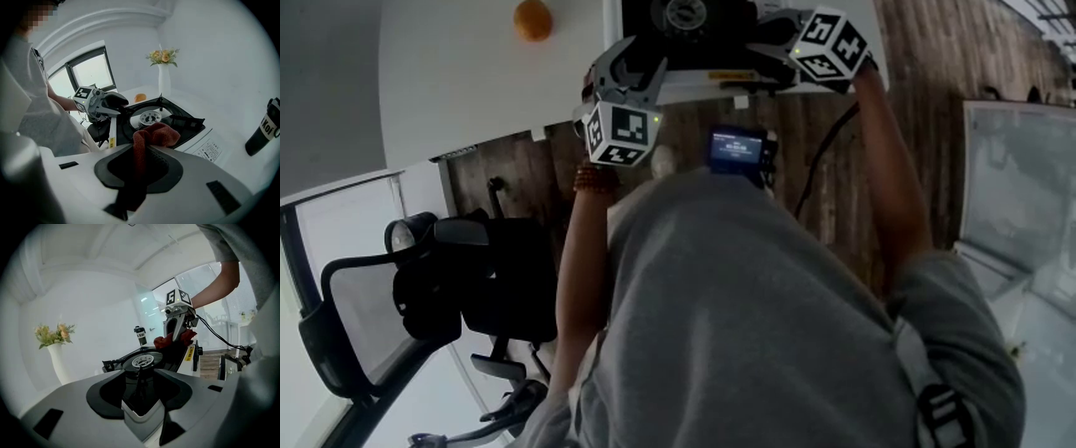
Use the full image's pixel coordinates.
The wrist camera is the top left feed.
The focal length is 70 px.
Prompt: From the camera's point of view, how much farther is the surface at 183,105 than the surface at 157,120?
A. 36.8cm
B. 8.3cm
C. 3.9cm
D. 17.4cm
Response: D

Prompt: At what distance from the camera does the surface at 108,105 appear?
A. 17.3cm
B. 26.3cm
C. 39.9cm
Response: B

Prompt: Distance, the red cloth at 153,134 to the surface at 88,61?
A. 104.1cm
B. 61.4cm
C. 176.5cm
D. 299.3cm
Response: C

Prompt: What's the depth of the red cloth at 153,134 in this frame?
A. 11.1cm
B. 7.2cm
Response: A

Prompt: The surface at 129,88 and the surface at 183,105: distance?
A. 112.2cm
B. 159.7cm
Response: A

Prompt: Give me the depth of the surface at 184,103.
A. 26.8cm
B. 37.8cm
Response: B

